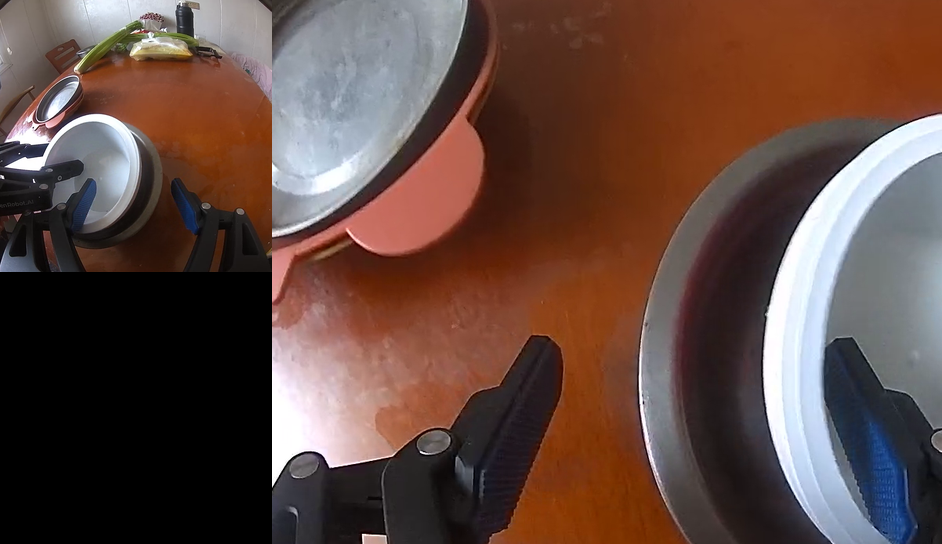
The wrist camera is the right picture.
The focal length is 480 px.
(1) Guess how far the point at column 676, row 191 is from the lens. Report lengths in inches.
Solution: About 6.6 in.
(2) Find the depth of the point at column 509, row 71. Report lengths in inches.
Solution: About 7.5 in.
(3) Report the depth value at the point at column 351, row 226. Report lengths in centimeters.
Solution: About 12.7 cm.
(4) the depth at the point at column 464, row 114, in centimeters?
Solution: About 13.8 cm.
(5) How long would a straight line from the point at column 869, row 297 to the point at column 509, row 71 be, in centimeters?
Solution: About 16.4 cm.
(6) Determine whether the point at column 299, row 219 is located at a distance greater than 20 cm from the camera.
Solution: Nope.
